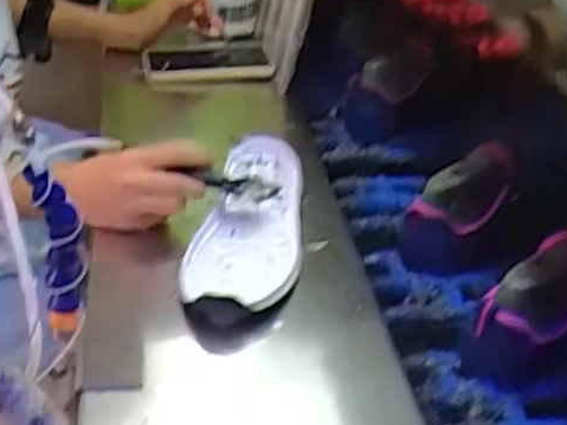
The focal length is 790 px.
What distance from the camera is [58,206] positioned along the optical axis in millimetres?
551

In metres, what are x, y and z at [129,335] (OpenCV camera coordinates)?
(-0.123, 0.098, 0.629)

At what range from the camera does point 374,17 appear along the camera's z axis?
128.1 cm

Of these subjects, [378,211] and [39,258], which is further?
[378,211]

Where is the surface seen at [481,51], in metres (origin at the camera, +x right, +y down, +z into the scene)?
(0.326, -0.266, 1.321)

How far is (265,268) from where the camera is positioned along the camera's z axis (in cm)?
73.8

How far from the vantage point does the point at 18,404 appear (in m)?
0.470

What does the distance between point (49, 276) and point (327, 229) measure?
0.291 meters

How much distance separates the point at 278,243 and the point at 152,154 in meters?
0.142

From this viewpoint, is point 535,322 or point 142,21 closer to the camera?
point 535,322

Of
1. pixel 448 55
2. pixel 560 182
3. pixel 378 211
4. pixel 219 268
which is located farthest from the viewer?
pixel 448 55

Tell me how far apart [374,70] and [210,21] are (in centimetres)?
26.1

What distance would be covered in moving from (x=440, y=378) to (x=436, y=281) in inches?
5.05

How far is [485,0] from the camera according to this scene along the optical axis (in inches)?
53.17

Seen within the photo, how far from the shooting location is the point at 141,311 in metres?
0.660

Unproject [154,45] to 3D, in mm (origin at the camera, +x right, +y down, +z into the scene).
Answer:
(-182, -235, 1102)

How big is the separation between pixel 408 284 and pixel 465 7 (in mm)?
791

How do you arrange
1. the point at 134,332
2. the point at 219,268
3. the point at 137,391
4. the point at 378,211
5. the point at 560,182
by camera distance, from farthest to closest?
the point at 378,211 → the point at 560,182 → the point at 219,268 → the point at 134,332 → the point at 137,391

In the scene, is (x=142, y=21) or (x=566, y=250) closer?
(x=566, y=250)

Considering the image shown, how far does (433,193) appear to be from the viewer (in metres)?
0.757

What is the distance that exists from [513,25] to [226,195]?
816 millimetres

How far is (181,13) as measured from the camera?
1073 millimetres

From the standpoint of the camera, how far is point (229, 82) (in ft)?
3.453
